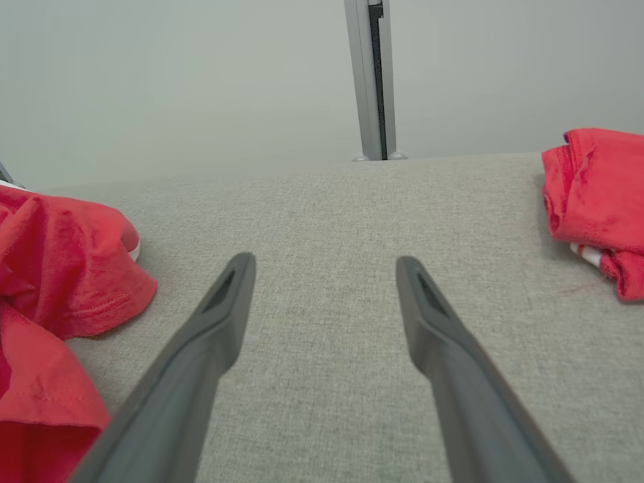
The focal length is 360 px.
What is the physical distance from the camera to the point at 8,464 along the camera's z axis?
0.138 m

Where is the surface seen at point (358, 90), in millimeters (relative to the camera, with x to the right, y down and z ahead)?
(64, -265, 631)

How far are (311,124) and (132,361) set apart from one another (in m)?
0.561

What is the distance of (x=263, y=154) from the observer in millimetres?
738

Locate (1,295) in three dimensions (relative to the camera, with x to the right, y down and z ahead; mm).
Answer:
(-175, 30, 194)

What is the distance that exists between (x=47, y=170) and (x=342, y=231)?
0.993 metres

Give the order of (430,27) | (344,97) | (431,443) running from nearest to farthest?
1. (431,443)
2. (430,27)
3. (344,97)

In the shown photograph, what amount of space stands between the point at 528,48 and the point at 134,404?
2.190 feet

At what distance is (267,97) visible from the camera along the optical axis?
0.669 metres

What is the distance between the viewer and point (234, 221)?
1.054ft

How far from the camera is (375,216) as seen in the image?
0.289 m

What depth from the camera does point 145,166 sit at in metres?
0.836

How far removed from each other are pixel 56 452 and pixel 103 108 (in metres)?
0.810

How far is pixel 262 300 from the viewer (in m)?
0.229

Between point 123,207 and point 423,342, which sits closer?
point 423,342

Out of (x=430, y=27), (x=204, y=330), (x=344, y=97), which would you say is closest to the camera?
(x=204, y=330)

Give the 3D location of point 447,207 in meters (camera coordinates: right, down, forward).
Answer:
(0.100, -0.027, 0.284)

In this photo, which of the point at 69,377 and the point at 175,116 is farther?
the point at 175,116

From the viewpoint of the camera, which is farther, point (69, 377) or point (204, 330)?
point (69, 377)

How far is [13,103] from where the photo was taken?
2.709 ft

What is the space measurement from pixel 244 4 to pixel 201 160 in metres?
0.318

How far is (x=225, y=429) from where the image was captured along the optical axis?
167mm

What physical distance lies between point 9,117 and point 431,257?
1.075m
